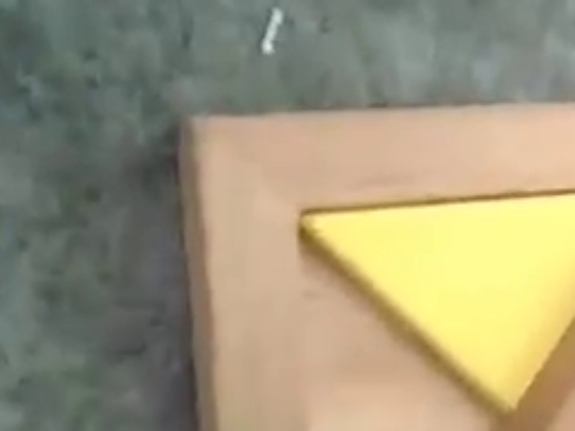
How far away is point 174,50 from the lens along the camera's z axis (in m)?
0.12

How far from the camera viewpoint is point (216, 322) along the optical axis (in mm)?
112

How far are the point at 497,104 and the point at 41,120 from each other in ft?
0.18

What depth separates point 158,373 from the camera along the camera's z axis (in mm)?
120

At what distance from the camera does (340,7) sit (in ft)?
0.40

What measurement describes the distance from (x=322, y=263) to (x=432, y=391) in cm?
2.4

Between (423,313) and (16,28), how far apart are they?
0.05 meters

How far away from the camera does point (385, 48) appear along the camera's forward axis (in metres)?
0.12

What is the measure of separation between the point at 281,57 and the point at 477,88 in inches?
1.02

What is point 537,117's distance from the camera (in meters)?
0.12

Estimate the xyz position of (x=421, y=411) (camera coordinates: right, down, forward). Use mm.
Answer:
(17, 25, 129)

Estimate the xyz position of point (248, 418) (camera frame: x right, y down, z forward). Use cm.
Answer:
(-0.5, 2.3, 11.5)

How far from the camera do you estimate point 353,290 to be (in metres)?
0.12

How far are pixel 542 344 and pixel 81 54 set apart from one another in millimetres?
65

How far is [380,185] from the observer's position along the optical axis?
0.386ft

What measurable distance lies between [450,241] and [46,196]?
0.150ft

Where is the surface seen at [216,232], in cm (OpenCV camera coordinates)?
(-0.7, 0.2, 11.1)

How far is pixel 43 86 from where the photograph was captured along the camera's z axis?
11.2cm
